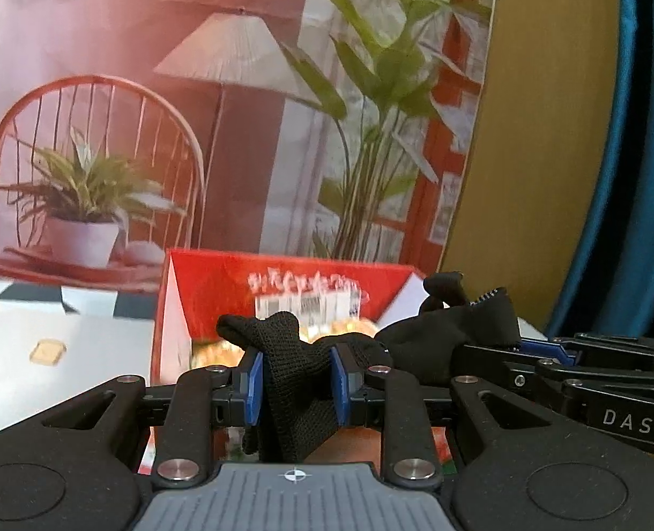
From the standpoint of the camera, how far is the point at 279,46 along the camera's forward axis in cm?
57.2

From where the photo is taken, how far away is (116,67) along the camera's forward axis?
1.654 feet

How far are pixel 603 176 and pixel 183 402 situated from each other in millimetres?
826

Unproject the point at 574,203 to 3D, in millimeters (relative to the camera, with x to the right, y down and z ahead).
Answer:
(506, -120, 698)

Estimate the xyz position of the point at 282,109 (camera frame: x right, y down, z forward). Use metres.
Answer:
(-0.070, -0.253, 0.617)

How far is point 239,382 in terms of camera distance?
10.1 cm

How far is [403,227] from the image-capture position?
0.772 meters

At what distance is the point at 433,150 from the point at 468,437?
71.3 centimetres

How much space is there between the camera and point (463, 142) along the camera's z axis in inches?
28.80

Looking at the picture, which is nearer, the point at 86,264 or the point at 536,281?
the point at 86,264

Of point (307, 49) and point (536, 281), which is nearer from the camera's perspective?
point (307, 49)

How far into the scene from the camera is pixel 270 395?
12.8cm

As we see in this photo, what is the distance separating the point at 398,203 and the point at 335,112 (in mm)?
210

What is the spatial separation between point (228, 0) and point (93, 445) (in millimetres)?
646

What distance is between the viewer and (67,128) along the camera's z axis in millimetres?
516

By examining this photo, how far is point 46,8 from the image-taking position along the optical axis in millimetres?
417

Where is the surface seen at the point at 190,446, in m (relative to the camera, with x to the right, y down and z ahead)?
(-0.025, 0.034, 0.066)

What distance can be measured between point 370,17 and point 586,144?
0.485 m

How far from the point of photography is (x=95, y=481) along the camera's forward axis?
0.051 meters

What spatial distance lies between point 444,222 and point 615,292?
0.382 meters
